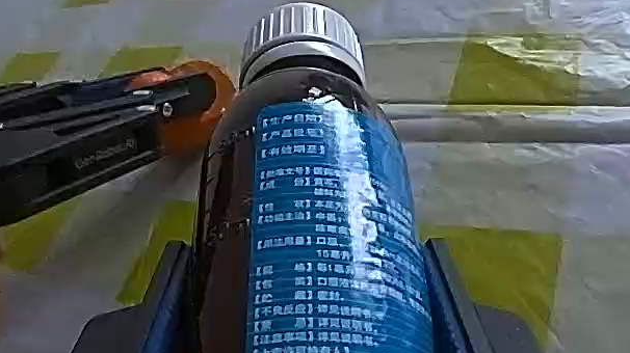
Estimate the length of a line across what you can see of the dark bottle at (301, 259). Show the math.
Real span: about 3.7 cm
Edge pixels: (194, 259), (421, 259)
Apparent span = 421 - 194 = 227 px
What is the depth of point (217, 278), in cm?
9.6
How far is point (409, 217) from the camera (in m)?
0.11
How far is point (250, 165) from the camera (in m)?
0.11
